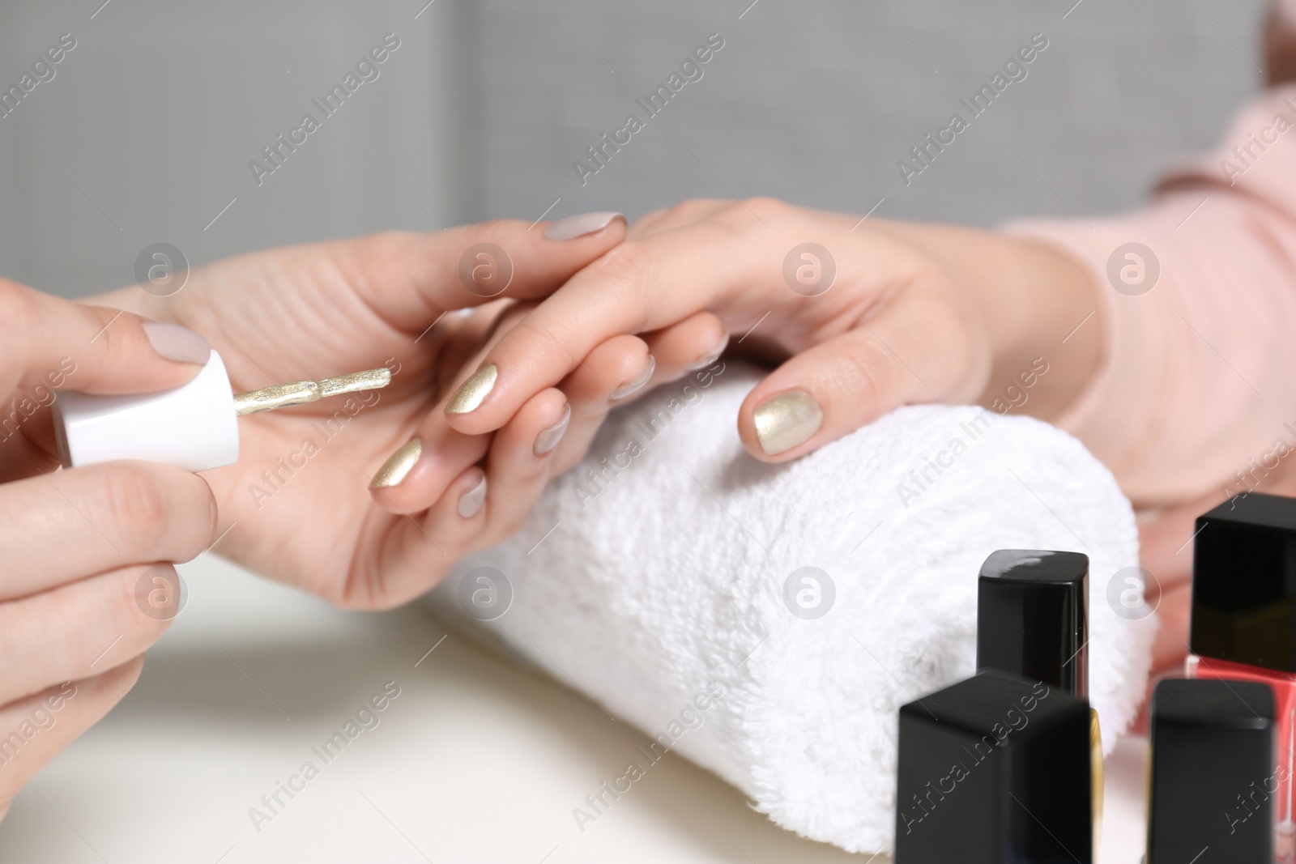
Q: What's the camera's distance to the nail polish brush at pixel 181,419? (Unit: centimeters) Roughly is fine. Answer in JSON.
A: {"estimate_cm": 30}
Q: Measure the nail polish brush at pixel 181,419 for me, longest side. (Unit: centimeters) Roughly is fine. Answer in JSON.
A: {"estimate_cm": 6}
